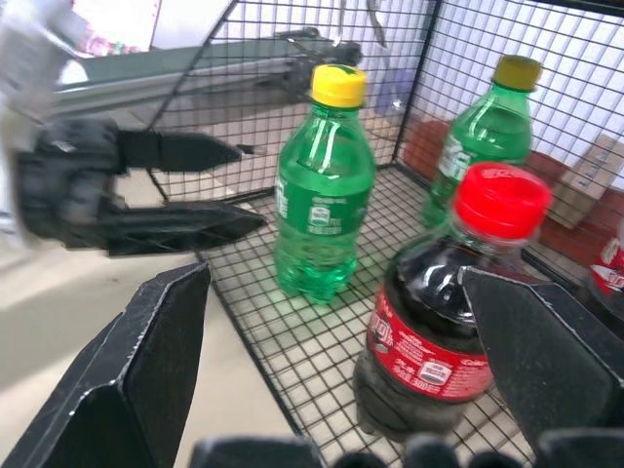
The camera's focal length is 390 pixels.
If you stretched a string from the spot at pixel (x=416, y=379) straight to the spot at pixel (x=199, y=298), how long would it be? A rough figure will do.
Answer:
Best guess: 0.12 metres.
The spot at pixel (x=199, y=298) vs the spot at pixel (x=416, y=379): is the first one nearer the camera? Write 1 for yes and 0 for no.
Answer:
1
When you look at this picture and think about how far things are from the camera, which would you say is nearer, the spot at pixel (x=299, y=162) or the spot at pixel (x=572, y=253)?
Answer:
It looks like the spot at pixel (x=299, y=162) is nearer.
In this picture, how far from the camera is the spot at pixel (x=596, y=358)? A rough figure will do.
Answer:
Close to 0.06 metres.
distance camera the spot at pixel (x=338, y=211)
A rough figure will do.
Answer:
Somewhere near 0.24 metres.
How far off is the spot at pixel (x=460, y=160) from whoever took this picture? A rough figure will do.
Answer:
Around 0.30 metres.
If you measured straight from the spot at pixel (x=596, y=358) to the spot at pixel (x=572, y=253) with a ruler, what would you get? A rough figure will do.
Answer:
I'd say 0.34 metres.
